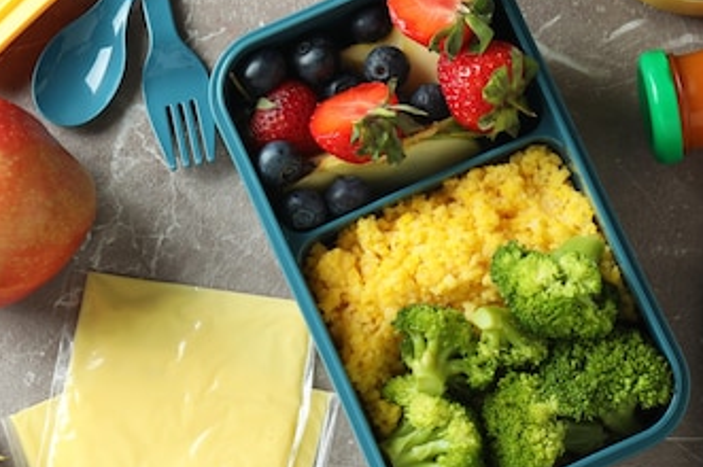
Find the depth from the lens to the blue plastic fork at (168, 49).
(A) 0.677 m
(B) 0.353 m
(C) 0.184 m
A
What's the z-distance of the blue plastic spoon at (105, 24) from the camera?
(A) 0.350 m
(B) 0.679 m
B
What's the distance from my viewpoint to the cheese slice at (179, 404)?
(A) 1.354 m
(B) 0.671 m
B
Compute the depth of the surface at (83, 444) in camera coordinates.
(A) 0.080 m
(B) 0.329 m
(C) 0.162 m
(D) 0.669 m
D
